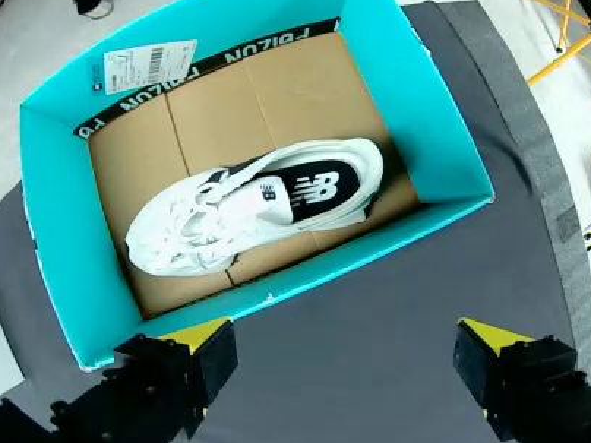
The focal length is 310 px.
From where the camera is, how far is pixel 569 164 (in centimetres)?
112.8

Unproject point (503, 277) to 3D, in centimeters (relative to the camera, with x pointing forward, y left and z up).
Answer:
(36.6, -29.8, -8.5)

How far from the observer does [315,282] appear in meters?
0.210

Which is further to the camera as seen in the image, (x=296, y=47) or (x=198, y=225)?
(x=296, y=47)

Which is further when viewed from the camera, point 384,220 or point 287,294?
point 384,220

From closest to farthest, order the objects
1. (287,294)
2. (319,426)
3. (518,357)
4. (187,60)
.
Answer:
(518,357) → (287,294) → (187,60) → (319,426)

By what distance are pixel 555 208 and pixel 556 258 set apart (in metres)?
0.084

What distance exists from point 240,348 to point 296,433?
0.152 meters

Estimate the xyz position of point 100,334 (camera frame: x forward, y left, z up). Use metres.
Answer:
(0.260, 0.210, -0.117)

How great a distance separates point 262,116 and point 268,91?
0.035 m

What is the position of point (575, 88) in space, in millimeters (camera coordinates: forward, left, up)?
(1135, -1649, 816)

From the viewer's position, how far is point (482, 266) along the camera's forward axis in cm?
36.7

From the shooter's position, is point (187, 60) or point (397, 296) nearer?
point (187, 60)

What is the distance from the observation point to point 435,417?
36.0 centimetres

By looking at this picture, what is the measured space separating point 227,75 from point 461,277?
1.366 ft

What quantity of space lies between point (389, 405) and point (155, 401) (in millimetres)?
402

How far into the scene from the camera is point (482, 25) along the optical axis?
14.96 inches

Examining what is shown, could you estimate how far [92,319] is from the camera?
26.1 cm

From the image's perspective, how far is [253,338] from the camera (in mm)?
365

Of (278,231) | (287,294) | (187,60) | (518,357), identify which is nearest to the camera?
(518,357)

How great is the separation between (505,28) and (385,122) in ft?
5.291

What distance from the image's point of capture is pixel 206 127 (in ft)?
1.210

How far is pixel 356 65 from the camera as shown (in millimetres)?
367
